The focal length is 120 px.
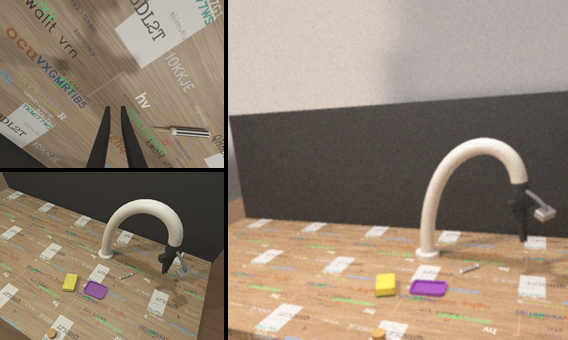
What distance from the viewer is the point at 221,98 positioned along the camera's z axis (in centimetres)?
22.4

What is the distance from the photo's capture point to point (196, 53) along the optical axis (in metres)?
0.196

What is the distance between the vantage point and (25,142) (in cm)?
29.4

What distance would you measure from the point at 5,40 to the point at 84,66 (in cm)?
13.4

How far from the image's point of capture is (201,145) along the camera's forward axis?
0.271 m

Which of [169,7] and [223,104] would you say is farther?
[223,104]

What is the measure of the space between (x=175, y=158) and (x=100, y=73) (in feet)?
0.872

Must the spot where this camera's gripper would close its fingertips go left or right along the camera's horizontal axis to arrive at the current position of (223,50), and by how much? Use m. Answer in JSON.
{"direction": "right", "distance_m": 0.170}

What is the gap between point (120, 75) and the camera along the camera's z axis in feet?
0.711

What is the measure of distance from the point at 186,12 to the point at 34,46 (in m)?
0.238

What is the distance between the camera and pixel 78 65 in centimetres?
21.3

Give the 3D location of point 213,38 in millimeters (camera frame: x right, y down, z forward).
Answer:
(152, -68, 187)

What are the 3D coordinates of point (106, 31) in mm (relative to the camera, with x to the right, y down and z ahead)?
(-9, -80, 190)

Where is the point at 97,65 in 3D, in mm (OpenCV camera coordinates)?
(-25, -31, 212)

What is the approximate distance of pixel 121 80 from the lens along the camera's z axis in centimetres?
22.0

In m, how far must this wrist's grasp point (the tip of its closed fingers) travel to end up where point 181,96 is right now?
0.157

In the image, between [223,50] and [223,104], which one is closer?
[223,50]

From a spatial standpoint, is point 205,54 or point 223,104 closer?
point 205,54

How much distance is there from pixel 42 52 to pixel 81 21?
0.084m

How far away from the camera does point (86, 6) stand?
178 millimetres

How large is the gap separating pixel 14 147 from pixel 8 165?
0.127 ft

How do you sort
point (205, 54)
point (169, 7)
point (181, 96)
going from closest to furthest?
point (169, 7) → point (205, 54) → point (181, 96)

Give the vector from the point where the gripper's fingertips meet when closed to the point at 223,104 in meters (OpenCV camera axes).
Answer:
(0.203, 0.009, 0.100)

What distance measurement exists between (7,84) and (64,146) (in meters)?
0.180

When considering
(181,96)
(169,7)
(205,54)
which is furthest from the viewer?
(181,96)

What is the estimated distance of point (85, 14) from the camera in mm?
182
